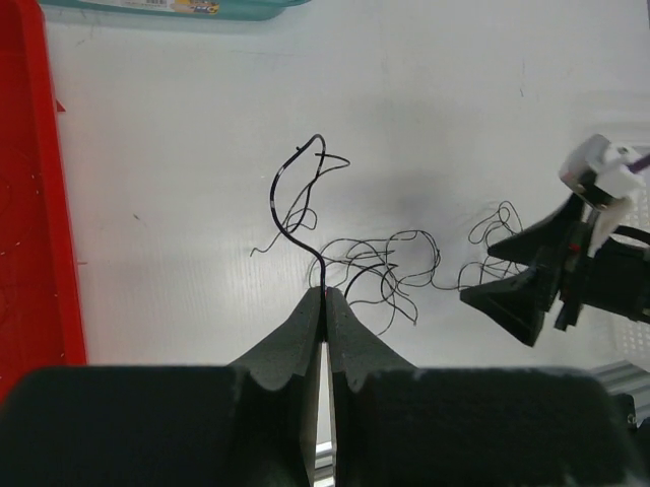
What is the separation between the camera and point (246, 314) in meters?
0.425

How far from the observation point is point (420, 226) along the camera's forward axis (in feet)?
1.632

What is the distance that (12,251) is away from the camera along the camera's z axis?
0.355m

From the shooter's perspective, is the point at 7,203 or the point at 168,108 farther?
the point at 168,108

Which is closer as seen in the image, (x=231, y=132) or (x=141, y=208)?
(x=141, y=208)

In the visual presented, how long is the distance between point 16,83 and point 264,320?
322 mm

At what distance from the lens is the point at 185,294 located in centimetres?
40.6

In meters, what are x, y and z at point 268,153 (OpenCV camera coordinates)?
(-0.065, -0.106, 0.440)

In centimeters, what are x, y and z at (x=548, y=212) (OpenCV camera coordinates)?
(31.9, -5.4, 56.9)

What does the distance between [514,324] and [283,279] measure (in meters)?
0.234

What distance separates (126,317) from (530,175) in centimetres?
54.3

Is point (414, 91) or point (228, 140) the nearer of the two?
point (228, 140)

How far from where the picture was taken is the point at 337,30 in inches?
18.62

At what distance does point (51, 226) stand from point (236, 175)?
7.05 inches

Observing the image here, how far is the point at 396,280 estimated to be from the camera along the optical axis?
19.05 inches

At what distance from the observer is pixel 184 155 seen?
0.411 meters

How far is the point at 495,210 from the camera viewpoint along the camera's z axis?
21.14 inches
